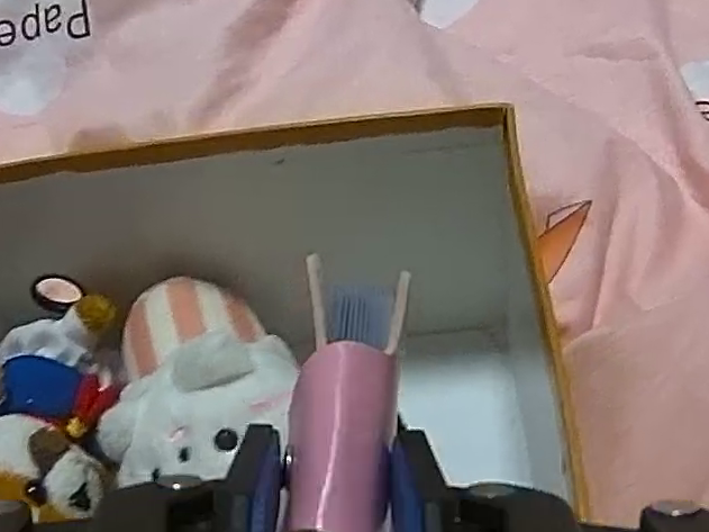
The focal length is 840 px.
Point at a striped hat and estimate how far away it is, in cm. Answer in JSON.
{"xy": [174, 310], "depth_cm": 29.1}
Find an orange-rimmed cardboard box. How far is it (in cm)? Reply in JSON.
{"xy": [424, 195], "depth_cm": 28.3}
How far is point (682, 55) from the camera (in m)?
0.435
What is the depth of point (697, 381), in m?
0.246
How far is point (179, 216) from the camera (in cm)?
29.2
